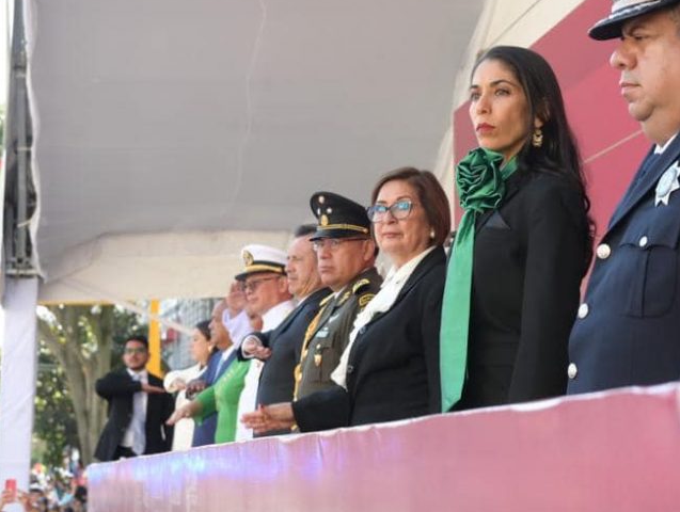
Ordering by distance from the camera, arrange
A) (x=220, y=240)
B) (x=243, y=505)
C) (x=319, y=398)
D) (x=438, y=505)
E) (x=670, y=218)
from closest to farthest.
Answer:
(x=438, y=505) < (x=670, y=218) < (x=243, y=505) < (x=319, y=398) < (x=220, y=240)

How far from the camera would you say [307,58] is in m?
8.05

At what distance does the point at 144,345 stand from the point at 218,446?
6.26 m

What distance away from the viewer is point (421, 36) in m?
7.80

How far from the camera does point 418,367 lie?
3.35m

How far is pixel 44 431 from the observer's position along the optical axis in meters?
38.2

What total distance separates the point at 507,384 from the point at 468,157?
449 millimetres

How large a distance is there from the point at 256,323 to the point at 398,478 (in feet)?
14.2

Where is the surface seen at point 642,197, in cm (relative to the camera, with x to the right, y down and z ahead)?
(44, -9, 224)

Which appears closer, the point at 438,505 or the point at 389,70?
the point at 438,505

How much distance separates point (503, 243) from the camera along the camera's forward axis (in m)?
2.84

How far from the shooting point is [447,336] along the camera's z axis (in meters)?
2.95

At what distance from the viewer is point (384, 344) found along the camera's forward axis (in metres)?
3.33

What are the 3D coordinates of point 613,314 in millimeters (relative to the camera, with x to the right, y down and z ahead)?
(394, 84, 2198)

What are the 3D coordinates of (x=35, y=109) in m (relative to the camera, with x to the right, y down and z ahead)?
(-1.73, -0.84, 8.66)

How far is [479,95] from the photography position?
300 cm

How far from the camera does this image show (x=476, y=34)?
7.71 m

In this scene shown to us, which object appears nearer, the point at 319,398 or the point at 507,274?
the point at 507,274

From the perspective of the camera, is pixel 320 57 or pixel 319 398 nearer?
pixel 319 398

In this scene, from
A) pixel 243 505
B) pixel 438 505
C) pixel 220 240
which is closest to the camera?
pixel 438 505

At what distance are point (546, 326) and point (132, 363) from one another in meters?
6.41

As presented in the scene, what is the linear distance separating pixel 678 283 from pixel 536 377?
533 mm

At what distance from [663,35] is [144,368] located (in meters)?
6.87
